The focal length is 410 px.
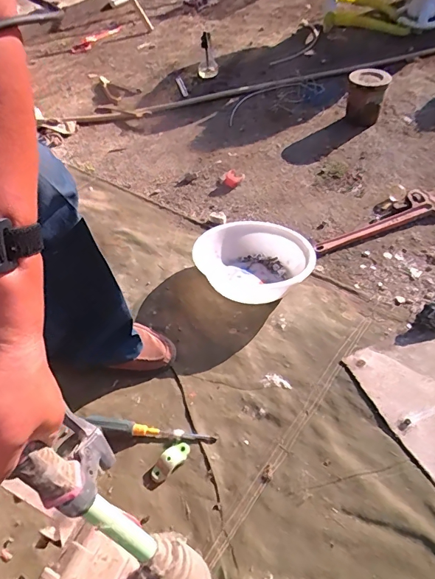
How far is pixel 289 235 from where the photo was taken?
0.938 metres

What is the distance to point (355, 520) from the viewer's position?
58.4cm

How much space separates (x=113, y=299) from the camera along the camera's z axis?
0.639 meters

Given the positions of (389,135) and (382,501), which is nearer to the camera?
(382,501)

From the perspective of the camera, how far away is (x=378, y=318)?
2.737 ft

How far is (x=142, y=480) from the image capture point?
656 millimetres

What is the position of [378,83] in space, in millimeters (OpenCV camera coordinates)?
(527, -674, 1355)

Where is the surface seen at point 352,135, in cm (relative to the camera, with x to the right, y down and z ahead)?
(44.3, -50.6, 136.3)

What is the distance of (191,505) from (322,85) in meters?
1.574

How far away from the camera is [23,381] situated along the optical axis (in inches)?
11.70

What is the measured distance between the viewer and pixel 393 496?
598 millimetres

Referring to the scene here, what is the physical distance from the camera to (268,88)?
1.661 meters

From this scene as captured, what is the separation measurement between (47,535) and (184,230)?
2.472 feet

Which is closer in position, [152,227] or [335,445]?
[335,445]

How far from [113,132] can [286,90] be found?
0.698 metres

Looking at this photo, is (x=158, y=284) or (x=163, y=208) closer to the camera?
(x=158, y=284)

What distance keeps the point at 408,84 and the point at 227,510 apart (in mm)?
1611

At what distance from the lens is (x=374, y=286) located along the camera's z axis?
2.946ft

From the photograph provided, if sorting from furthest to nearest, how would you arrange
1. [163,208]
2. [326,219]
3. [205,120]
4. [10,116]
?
[205,120]
[163,208]
[326,219]
[10,116]

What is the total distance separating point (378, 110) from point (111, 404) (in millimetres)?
1296

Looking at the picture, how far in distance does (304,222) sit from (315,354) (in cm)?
43.5

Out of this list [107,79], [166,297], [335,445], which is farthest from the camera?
[107,79]

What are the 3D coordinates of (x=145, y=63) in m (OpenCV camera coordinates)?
(-0.350, -1.101, 2.020)
